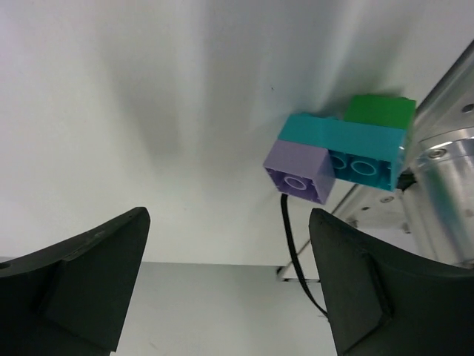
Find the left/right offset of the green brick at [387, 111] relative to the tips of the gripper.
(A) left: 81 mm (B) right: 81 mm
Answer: B
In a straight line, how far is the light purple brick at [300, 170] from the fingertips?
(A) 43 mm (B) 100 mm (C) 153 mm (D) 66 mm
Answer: A
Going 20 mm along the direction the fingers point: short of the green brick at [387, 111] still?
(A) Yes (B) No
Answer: A
